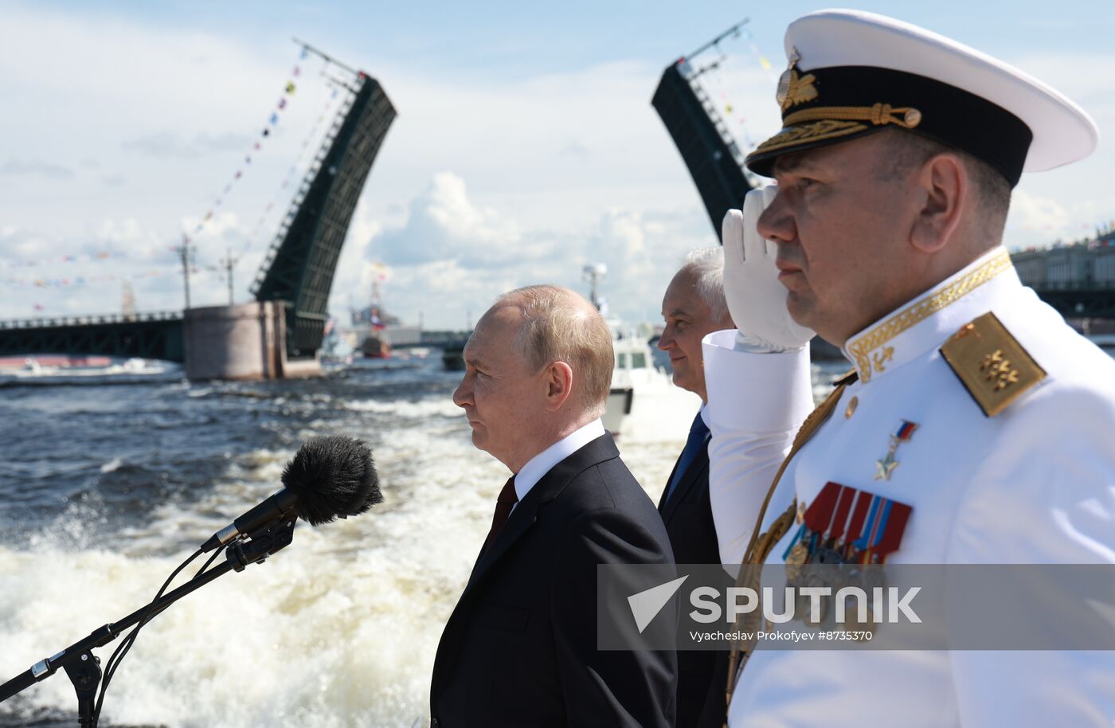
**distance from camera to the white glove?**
about 6.0 feet

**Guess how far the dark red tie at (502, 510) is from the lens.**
about 7.5 feet

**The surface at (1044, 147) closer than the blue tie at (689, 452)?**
yes

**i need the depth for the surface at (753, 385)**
about 6.1 feet

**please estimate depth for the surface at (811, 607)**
about 5.0 feet

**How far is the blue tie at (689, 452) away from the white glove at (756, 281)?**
about 2.4 feet

